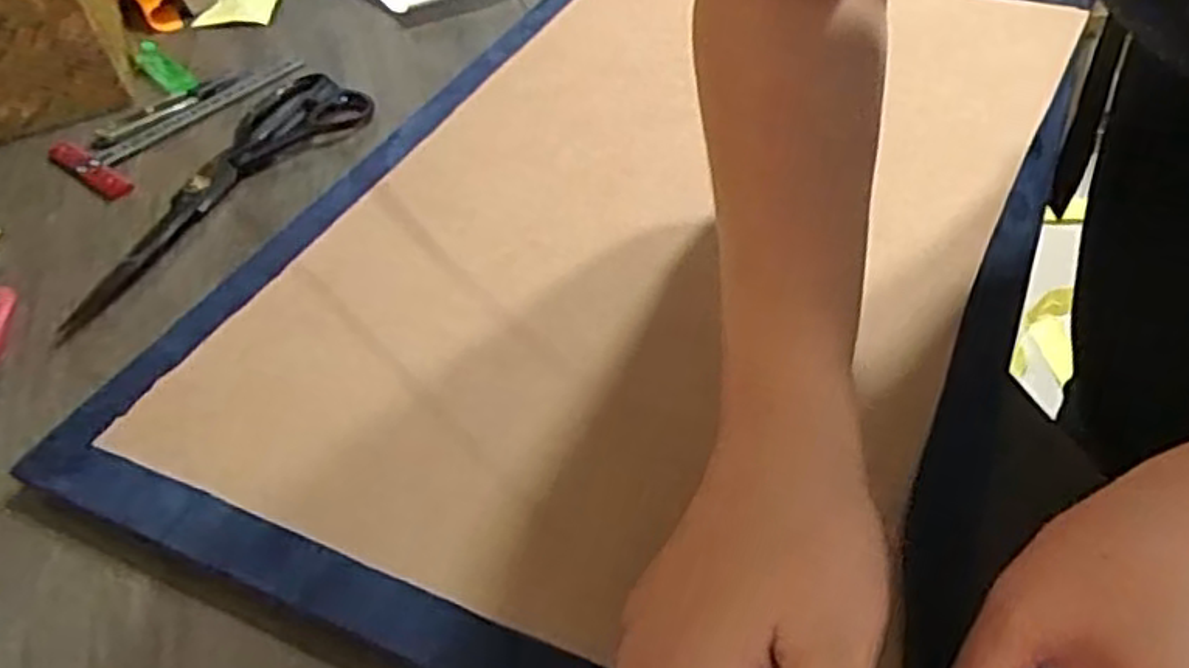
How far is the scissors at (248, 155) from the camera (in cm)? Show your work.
Edges: (59, 327), (371, 100)
Actual span across the line of sight ≈ 25.0 cm
Span in pixels = √((371 − 59)² + (327 − 100)²) = 386 px
Focal length ≈ 910 px
Depth = focal length × actual span / span in pixels = 910 × 25.0 / 386 = 58.9 cm
